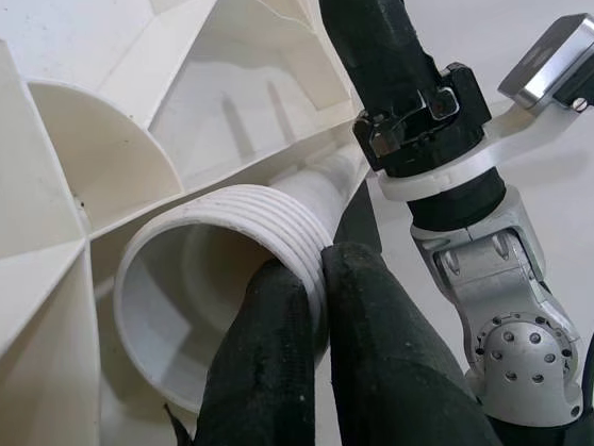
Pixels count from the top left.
1. closest to cam between pixel <406, 60> and pixel <411, 328>? Use a full sentence.
Between pixel <406, 60> and pixel <411, 328>, the one more in the foreground is pixel <411, 328>.
2. So how far away from us is pixel <372, 334> in this picture, in inches? Use a full sentence.
The estimated depth of pixel <372, 334> from the camera is 2.6 inches.
3. How far off is pixel <195, 311> from whoever took this picture, in inches? Tell me briefly.
Measured from the camera, pixel <195, 311> is 4.7 inches away.
4. What distance separates pixel <534, 63> from the camera, in inches? Tell me briefly.
The depth at pixel <534, 63> is 7.7 inches.
5. Work out how far pixel <263, 213> is from the camera's viewpoint. Report lengths in inches. Tell me briefly.
The distance from the camera to pixel <263, 213> is 3.6 inches.
6. Quick one: depth of pixel <158, 331>, in inches? Tell me briefly.
The camera sees pixel <158, 331> at a depth of 4.2 inches.
7. How far apart are pixel <372, 334> and pixel <406, 60> in real space, point to point, in inches? Use a full sentence.
The real-world distance between pixel <372, 334> and pixel <406, 60> is approximately 5.8 inches.
